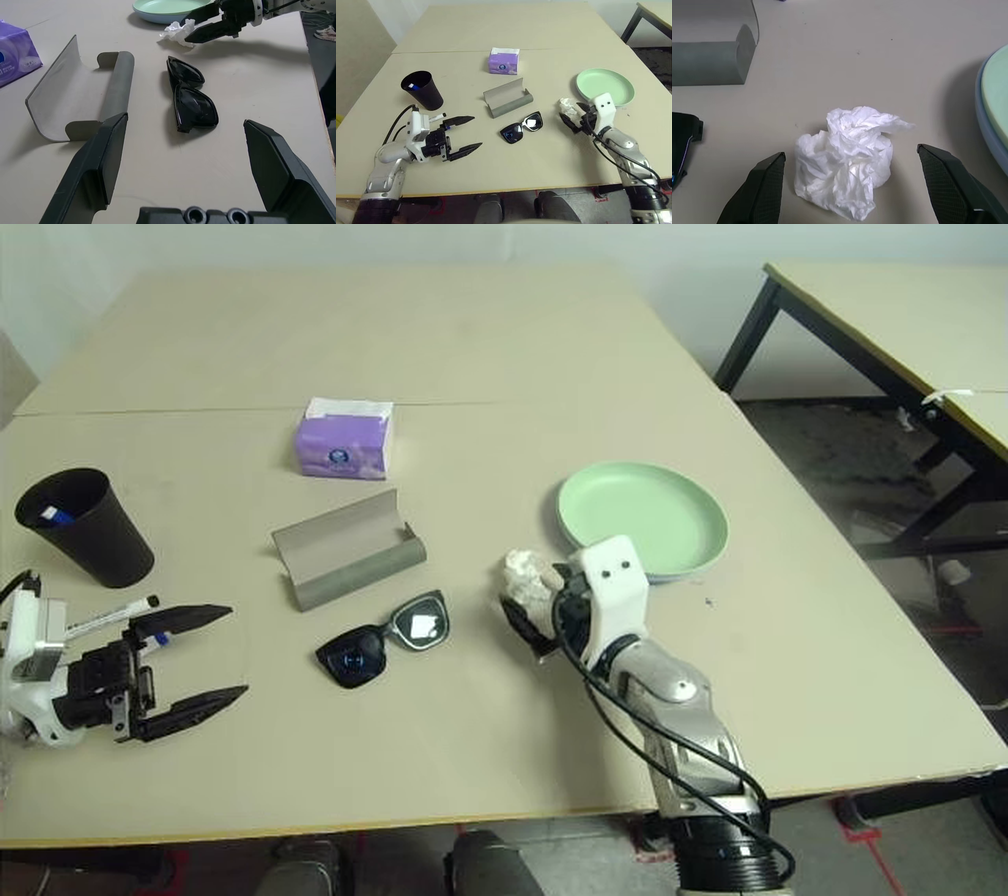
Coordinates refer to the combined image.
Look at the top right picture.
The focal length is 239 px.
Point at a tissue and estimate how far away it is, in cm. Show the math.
Pixel: (846, 160)
Endpoints: (820, 206), (868, 107)
Apparent size = sqrt((868 - 820)^2 + (206 - 107)^2) = 110 px
Physical size: about 6.2 cm
Distance from the camera = focal length * physical size / apparent size = 239 * 6.2 / 110 = 13.5 cm
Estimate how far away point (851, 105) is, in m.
0.176
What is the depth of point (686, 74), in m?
0.191
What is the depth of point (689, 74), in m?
0.191
